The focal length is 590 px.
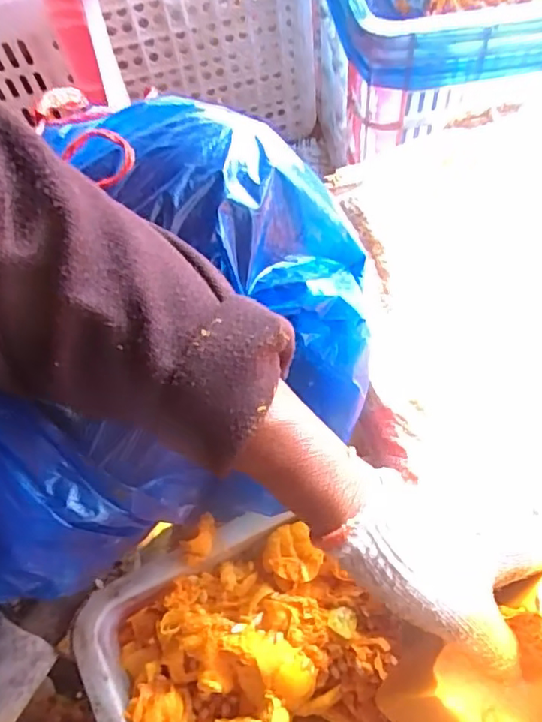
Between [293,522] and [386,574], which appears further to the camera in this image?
[293,522]

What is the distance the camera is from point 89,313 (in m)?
0.250

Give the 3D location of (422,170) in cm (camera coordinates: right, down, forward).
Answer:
(11.8, -13.7, 46.0)

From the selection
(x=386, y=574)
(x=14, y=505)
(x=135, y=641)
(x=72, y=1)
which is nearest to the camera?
(x=386, y=574)

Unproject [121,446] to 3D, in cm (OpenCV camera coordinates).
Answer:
(-8.0, 5.2, 33.7)

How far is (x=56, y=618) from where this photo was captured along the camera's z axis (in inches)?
16.24

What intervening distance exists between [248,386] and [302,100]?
77.8cm

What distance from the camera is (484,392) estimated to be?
0.378m

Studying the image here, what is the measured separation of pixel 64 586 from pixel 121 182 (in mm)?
208

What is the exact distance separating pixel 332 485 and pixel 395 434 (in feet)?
0.431

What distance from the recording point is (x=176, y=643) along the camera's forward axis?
37.0 cm

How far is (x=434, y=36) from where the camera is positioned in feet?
2.080

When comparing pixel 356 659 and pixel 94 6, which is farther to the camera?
pixel 94 6

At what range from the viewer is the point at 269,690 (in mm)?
356

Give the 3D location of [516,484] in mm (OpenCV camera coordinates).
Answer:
(157, 81, 350)

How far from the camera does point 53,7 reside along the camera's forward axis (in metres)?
0.707

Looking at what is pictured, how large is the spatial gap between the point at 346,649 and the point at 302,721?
0.074 m

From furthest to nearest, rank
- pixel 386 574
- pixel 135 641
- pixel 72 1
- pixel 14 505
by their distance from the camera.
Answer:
pixel 72 1
pixel 135 641
pixel 14 505
pixel 386 574

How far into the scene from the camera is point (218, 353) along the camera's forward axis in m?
0.254

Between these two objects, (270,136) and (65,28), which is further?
(65,28)

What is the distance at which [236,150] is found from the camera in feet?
1.079

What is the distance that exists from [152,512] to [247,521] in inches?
4.00

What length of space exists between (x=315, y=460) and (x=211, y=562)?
19.8 centimetres
